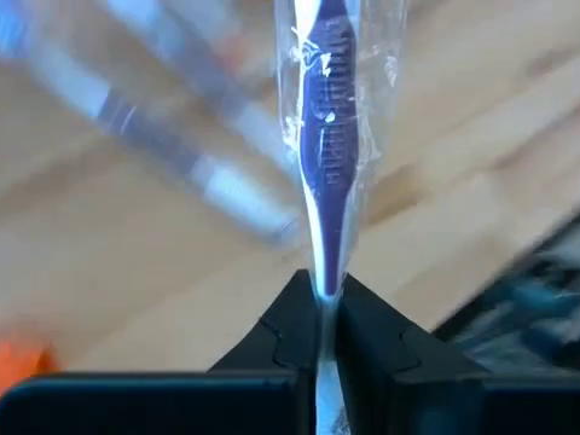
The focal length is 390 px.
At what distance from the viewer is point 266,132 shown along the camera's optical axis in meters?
0.218

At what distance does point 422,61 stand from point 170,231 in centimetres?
19.2

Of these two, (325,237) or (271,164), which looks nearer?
(325,237)

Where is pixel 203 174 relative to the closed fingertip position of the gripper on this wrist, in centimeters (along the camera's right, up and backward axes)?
(-5.4, 4.3, -9.8)

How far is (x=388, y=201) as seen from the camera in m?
0.267

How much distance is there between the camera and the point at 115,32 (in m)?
0.177

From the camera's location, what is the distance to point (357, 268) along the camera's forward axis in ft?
0.876

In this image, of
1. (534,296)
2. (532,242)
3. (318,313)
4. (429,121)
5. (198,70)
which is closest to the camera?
(318,313)

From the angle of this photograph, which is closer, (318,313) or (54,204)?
(318,313)

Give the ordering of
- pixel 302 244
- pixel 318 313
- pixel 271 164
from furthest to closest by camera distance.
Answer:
pixel 302 244
pixel 271 164
pixel 318 313

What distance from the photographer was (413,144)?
0.267m

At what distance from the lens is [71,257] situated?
0.617ft

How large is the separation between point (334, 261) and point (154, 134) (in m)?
0.140

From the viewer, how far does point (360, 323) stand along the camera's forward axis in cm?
7.2

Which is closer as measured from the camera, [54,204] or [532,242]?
[54,204]

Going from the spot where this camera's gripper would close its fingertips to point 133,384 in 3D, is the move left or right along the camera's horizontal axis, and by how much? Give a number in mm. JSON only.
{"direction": "left", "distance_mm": 22}

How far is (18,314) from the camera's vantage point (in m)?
0.183

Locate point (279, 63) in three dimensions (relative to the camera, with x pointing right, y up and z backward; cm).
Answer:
(-0.6, 8.4, -21.4)

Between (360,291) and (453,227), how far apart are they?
241 millimetres

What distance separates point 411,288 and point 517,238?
120 millimetres

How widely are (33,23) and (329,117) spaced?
0.499 ft

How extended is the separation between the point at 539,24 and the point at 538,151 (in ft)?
0.320

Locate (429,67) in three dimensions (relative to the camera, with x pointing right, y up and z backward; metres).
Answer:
(0.092, 0.100, -0.260)

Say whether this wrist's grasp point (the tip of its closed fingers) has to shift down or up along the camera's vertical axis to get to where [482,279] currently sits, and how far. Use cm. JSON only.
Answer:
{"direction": "down", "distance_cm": 3.2}

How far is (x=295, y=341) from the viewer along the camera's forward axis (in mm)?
65

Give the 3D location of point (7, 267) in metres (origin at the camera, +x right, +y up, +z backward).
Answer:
(-0.130, -0.023, -0.177)

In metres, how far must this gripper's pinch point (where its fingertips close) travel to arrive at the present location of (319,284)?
0.023
